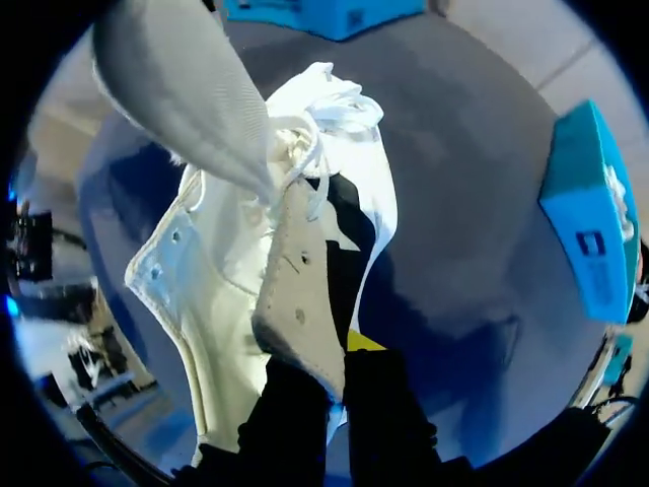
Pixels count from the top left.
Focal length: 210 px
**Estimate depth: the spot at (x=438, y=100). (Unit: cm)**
approx. 21.9 centimeters

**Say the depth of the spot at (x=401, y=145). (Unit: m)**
approx. 0.220 meters

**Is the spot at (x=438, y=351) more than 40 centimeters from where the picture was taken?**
no

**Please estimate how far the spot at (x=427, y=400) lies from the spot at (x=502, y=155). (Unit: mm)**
approx. 356 millimeters

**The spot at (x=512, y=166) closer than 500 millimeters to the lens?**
yes

